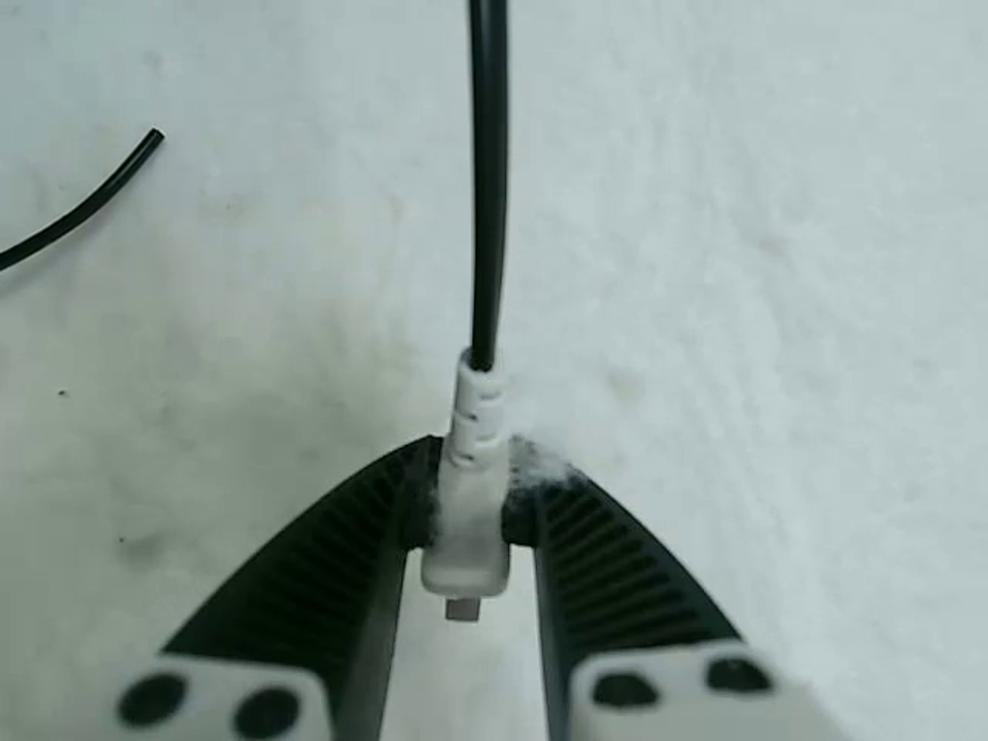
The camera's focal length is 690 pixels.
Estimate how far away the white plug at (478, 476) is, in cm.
12.6
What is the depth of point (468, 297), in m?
0.18
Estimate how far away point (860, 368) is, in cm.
16.9
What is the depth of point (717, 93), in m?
0.18
